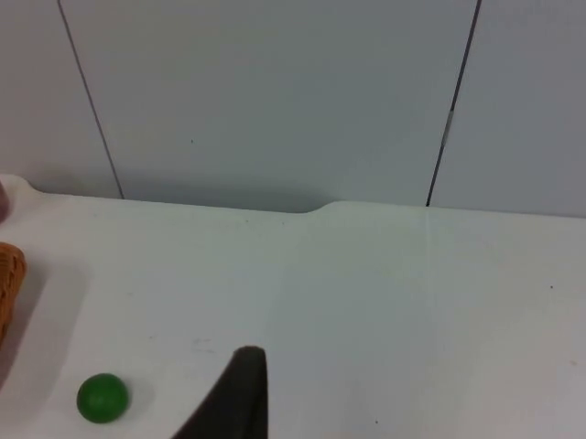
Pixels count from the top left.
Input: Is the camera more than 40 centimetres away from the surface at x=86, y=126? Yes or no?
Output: Yes
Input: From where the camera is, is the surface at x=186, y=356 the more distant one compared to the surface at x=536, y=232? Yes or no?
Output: No
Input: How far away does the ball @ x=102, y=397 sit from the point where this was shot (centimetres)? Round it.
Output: 50 centimetres
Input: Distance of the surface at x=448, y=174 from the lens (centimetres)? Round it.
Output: 67 centimetres
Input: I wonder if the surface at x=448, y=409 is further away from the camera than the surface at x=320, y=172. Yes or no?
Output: No
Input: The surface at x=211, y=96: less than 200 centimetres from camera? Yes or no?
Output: Yes
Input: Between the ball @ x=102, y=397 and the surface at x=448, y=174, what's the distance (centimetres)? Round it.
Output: 45 centimetres
